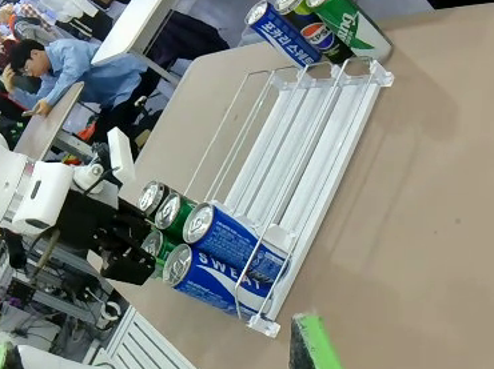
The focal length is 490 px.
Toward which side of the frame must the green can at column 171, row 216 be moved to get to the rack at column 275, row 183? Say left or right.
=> right
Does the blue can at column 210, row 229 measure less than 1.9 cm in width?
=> no
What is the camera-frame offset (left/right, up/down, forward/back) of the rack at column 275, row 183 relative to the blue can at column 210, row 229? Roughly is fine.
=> 10 cm right, 6 cm up, 17 cm forward
